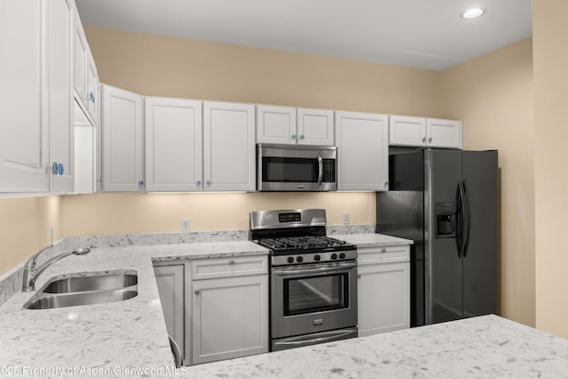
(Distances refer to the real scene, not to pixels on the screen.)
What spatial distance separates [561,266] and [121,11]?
3400mm

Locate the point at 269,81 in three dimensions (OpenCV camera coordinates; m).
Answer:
(-0.14, -1.07, 3.73)

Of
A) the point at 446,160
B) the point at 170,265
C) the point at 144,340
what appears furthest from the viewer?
the point at 446,160

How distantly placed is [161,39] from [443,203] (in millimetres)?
2934

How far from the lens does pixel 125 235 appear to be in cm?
323

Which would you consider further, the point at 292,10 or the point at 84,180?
the point at 292,10

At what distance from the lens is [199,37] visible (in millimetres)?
3429

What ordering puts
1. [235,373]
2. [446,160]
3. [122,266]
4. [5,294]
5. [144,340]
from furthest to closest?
[446,160], [122,266], [5,294], [144,340], [235,373]

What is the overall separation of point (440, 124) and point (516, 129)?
0.71 m

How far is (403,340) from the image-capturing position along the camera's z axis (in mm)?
1074

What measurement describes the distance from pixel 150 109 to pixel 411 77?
2.92 metres

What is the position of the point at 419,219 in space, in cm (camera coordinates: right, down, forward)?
(123, 27, 344)

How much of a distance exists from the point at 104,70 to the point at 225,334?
2.42 m

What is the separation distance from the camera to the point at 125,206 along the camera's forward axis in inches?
128

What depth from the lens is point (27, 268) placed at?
176cm

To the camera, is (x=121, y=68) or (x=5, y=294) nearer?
(x=5, y=294)

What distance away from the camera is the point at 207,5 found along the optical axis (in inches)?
112

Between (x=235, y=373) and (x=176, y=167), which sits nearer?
(x=235, y=373)

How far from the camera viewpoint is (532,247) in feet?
11.4

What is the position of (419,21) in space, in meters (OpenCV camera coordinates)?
(1.14, -1.41, 3.17)

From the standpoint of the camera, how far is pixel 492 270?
361 centimetres

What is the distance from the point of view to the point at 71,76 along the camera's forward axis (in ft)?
4.71

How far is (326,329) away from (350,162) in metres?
1.55
